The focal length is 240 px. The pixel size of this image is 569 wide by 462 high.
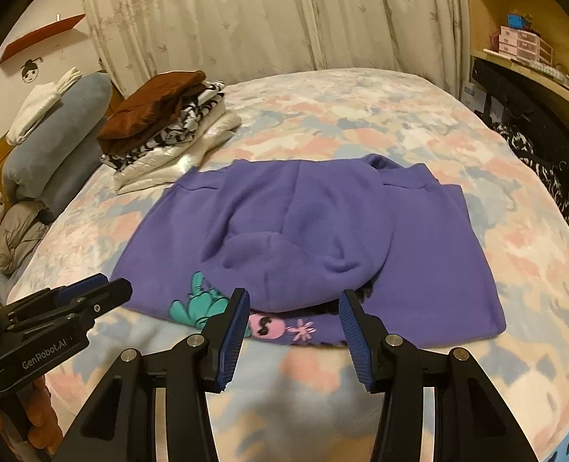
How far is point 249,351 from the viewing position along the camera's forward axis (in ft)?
0.908

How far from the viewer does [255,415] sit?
0.718 feet

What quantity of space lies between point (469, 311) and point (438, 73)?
58.71 inches

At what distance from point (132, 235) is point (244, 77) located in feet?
4.614

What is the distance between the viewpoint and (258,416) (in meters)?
0.218

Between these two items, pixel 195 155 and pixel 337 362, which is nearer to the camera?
pixel 337 362

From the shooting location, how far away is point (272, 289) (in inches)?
10.96

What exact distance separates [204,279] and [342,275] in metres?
0.201

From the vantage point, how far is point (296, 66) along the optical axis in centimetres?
125.7

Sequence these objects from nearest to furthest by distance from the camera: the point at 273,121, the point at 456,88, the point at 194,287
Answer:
the point at 194,287, the point at 273,121, the point at 456,88

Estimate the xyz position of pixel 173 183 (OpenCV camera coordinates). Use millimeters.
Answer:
(-283, -119, 547)

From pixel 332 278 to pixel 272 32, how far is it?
1531 millimetres

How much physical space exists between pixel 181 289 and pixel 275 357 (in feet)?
0.578

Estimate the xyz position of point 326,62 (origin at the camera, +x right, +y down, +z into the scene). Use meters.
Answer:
(0.264, -1.074, 1.209)

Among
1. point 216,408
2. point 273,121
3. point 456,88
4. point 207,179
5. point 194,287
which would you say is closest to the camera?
point 216,408

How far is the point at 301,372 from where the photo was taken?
0.253 metres

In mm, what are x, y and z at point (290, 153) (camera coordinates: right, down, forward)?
(13, -190, 560)

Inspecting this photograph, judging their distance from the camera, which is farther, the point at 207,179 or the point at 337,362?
the point at 207,179

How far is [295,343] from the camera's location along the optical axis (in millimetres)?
275

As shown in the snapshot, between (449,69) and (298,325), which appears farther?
(449,69)

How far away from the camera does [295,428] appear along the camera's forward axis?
204mm

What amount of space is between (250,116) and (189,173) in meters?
0.349

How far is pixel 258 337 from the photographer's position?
283 mm
